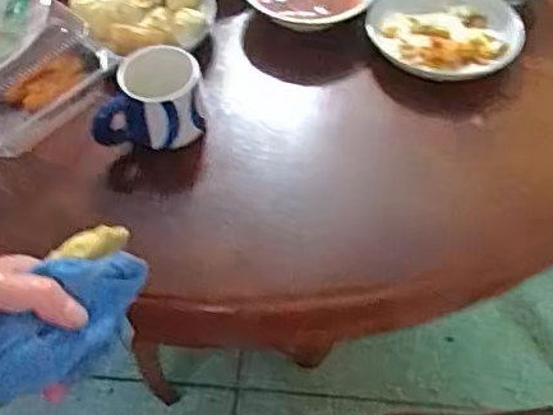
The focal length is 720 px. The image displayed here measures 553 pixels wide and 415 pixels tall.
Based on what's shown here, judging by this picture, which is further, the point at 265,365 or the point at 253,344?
the point at 265,365

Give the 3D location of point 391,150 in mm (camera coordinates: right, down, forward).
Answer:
(134, -68, 850)

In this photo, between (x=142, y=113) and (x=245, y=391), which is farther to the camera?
(x=245, y=391)

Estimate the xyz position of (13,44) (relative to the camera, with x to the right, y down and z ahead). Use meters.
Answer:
(-0.320, -0.199, 0.849)

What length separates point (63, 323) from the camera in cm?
41.6

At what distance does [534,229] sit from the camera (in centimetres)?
79.4

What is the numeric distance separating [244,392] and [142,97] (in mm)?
863

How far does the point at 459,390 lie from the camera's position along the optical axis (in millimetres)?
1513

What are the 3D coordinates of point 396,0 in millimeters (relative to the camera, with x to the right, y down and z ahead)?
(151, -260, 898)

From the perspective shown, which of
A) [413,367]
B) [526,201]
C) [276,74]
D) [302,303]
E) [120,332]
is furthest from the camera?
[413,367]

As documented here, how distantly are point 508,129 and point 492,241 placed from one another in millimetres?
135

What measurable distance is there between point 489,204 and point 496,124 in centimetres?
9.6

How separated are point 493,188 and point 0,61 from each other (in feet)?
1.96

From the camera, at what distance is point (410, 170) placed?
2.747 feet

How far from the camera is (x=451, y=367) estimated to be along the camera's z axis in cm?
154.1

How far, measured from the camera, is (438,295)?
734 millimetres

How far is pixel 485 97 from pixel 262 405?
0.84 metres

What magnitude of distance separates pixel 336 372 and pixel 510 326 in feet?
1.30

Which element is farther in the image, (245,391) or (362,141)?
(245,391)

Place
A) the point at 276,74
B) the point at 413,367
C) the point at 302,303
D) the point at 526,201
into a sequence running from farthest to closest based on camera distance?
the point at 413,367
the point at 276,74
the point at 526,201
the point at 302,303

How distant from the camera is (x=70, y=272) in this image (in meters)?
0.42

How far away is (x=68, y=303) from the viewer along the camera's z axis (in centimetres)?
41.7

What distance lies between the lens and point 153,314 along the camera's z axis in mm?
715
